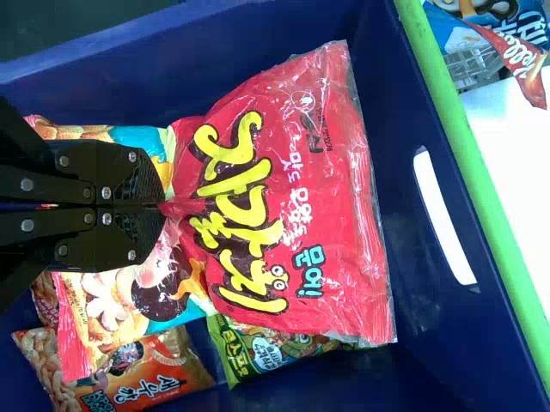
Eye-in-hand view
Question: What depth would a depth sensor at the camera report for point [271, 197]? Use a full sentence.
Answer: The range from the camera to point [271, 197] is 18.1 cm.

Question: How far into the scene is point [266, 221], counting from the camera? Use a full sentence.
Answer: The range from the camera to point [266, 221] is 18.0 cm.

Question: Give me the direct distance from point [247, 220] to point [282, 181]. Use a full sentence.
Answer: In the real scene, point [247, 220] and point [282, 181] are separated by 2.8 cm, point to point.

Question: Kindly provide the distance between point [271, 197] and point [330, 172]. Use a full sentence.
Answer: The real-world distance between point [271, 197] and point [330, 172] is approximately 3.5 cm.

